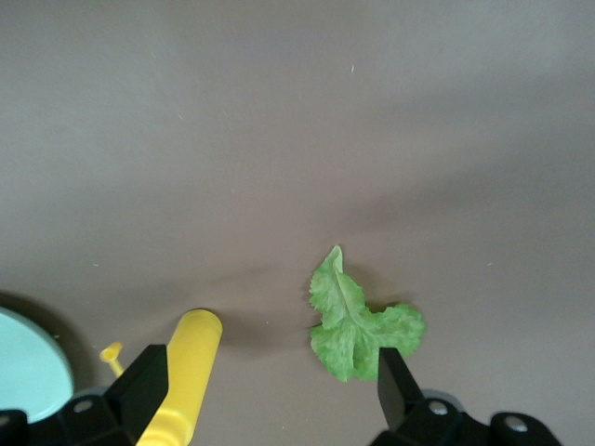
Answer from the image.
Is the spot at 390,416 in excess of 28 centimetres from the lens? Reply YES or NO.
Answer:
NO.
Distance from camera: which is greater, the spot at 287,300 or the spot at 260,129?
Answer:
spot at 287,300
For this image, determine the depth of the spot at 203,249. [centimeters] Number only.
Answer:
36.6
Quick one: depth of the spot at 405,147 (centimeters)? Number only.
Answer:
33.7
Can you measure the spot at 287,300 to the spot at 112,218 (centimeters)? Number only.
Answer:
19.6
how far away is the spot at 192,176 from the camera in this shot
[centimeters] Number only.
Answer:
34.1
